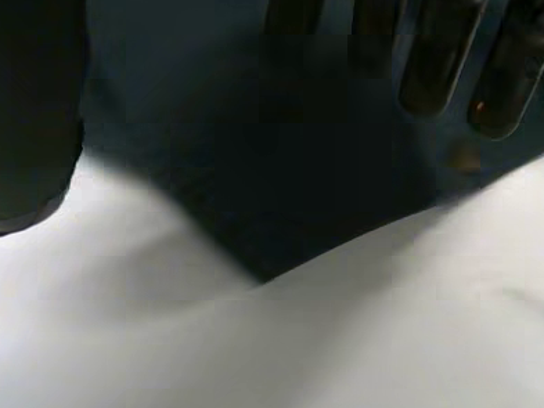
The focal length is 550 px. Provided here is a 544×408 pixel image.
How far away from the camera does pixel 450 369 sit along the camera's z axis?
19.1 centimetres

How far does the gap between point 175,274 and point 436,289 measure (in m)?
0.102

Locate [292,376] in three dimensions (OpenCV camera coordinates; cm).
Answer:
(0.7, 5.3, 16.9)

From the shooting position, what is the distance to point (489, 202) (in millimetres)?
257

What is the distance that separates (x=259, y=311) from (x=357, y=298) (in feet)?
0.128

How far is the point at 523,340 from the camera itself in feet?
0.694

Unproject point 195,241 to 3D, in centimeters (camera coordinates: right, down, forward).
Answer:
(-2.5, 1.2, 18.6)

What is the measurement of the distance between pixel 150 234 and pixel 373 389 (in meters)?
0.088

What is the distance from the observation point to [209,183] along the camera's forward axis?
8.03 inches

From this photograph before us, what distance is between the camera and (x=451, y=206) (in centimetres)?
24.5

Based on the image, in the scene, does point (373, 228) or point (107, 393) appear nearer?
point (107, 393)

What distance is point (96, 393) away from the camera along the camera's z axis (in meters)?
0.146

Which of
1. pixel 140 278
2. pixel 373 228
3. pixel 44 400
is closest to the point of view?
pixel 44 400

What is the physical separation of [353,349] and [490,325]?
0.064 metres

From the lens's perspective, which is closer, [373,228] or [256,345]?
[256,345]

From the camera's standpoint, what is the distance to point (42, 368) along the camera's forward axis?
5.73 inches

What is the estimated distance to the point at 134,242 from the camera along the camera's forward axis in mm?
177

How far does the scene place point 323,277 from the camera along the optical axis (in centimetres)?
19.6

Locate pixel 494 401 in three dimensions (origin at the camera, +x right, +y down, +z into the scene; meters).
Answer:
(0.078, 0.070, 0.189)

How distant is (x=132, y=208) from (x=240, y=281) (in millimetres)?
44

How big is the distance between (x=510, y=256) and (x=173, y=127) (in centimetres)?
15.6

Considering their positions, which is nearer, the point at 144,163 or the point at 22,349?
the point at 22,349

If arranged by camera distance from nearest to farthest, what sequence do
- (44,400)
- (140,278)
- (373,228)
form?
(44,400) → (140,278) → (373,228)
